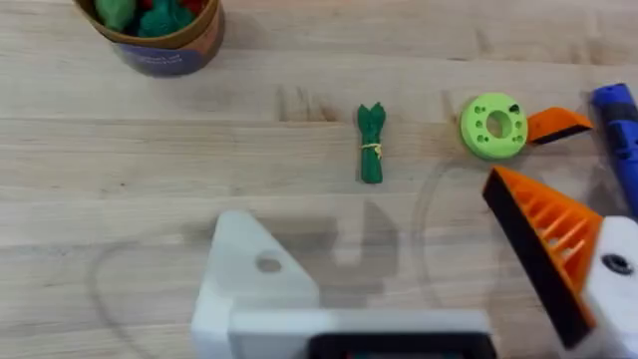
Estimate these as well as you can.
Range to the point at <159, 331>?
I'd estimate 38.8 centimetres.
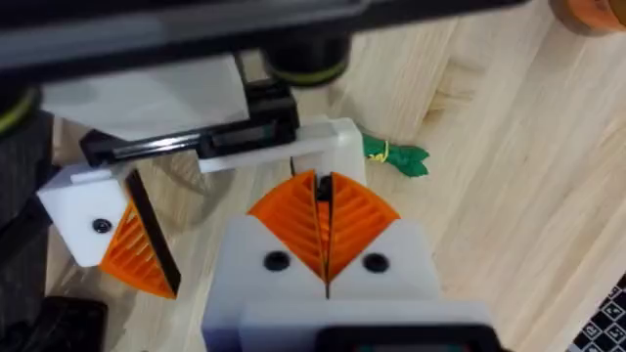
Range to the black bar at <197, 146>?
I'd estimate 17.2 centimetres.
